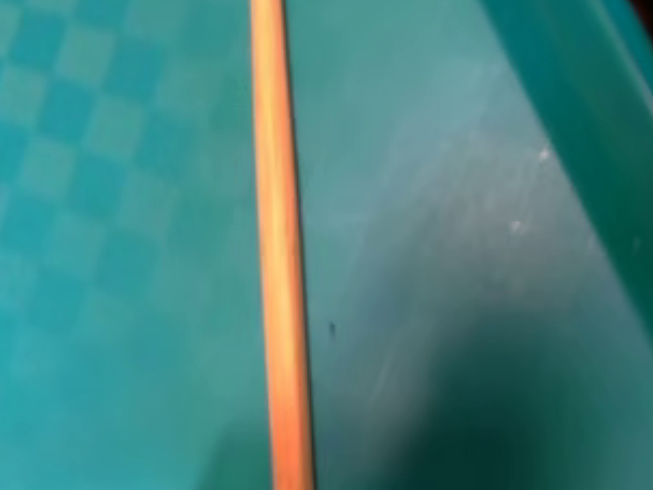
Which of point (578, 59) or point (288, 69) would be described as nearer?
point (578, 59)

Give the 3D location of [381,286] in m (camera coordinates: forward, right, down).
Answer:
(0.128, 0.010, 0.008)

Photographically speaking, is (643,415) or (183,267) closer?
(643,415)

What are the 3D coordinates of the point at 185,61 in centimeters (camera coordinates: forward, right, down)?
(14.2, -2.9, -3.7)

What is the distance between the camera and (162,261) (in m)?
0.138

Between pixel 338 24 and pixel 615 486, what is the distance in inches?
3.77

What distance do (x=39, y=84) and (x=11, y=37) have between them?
1.4 cm

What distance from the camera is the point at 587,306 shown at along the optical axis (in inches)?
4.70

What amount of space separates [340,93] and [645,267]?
0.061m

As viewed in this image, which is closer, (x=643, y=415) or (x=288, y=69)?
(x=643, y=415)

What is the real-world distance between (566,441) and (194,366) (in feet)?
0.226

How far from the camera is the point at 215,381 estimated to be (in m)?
0.132

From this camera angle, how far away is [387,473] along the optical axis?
0.123m

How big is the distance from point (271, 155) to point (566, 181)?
0.053 m

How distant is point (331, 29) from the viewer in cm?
13.6

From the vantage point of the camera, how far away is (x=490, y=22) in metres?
0.129

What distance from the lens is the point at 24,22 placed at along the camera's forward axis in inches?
6.01

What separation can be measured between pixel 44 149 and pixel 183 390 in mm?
60

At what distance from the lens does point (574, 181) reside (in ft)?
0.400

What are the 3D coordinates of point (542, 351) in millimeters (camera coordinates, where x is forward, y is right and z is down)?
(120, 37, 18)

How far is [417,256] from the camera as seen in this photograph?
127 mm
